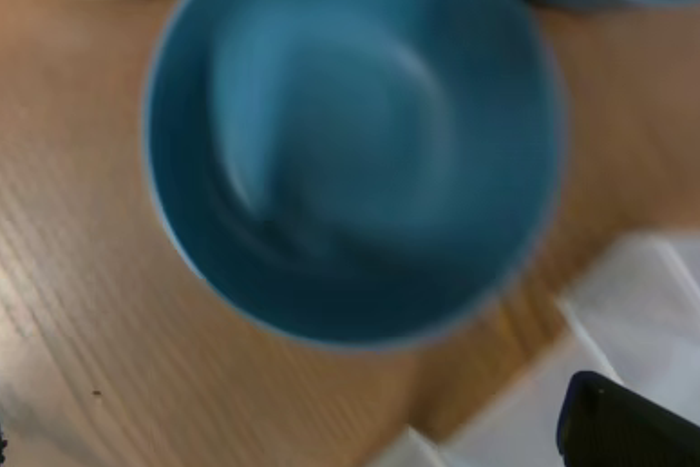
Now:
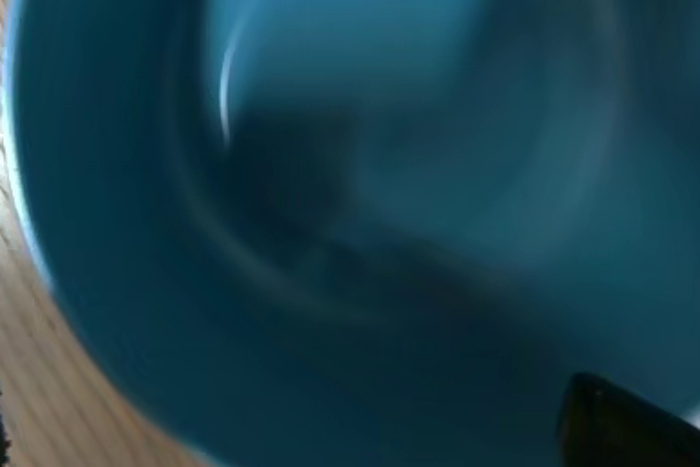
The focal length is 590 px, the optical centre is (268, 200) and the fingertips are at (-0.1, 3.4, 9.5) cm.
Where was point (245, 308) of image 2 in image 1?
[264, 279]
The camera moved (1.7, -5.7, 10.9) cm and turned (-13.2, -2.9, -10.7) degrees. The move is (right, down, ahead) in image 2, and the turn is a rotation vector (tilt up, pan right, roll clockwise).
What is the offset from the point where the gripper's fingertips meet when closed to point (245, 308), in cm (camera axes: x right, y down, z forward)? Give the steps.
In image 1: (264, 279)
Lens distortion: small
Without the rotation = (264, 279) rotated by (13.2, 2.9, 10.7) degrees = (292, 144)
Parallax in y = 144 - 308 = -164 px
Pixels from centre = 144 - 200 = -56 px
Depth = (focal length × move down - pixels from centre × move ahead) / parallax = (590 × (-5.7) - (-56) × 10.9) / (-164) = (-3363 - (-610.4)) / (-164) = -2752.6 / (-164) = 16.8 cm
Right of the camera = (x - centre x) × depth / focal length = (245 - 268) × 16.8 / 590 = -0.7 cm
Down from the camera = (y - centre y) × depth / focal length = (308 - 200) × 16.8 / 590 = 3.1 cm
From the fingertips = (right, down, depth) - fingertips = (-0.7, 3.1, 16.8) - (-0.1, 3.4, 9.5) = (-0.6, -0.3, 7.3) cm
Would closing now pinch that exact spot? no
